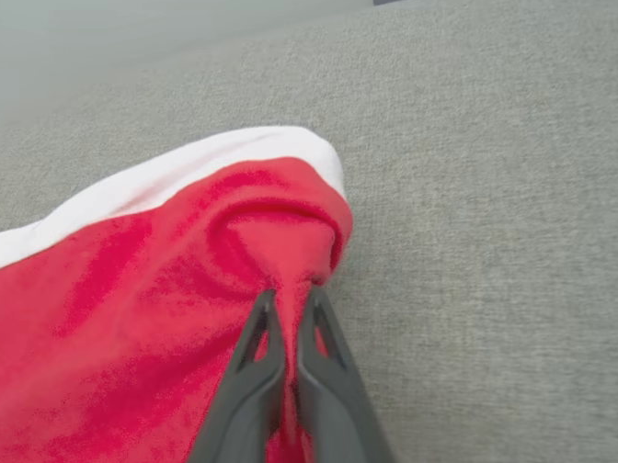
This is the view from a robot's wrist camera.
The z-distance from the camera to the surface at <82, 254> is 18.1 centimetres.
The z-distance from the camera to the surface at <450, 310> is 15.4 centimetres.
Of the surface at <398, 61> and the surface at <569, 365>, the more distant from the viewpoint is the surface at <398, 61>.
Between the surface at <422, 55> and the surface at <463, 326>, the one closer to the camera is the surface at <463, 326>.
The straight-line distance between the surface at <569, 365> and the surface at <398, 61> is 15.4 centimetres.
